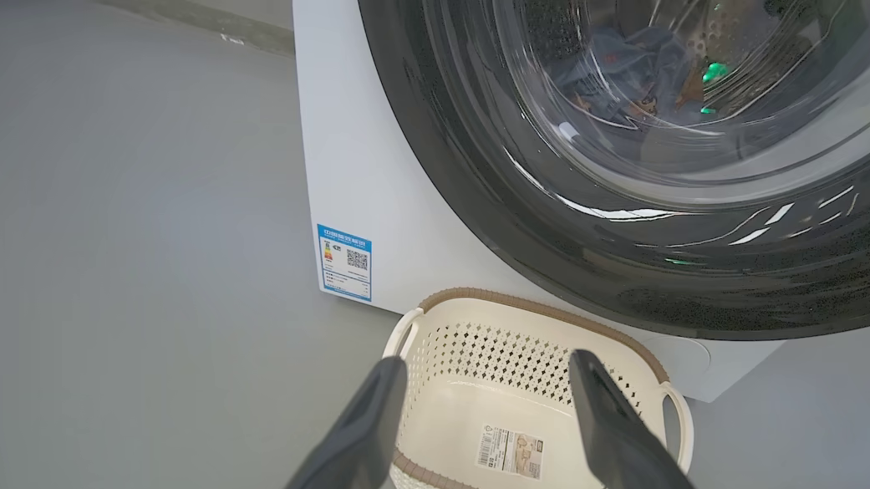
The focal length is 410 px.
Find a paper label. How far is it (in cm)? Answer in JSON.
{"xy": [510, 450], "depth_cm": 48.3}
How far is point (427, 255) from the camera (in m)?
0.48
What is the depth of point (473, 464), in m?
0.46
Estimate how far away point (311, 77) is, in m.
0.36
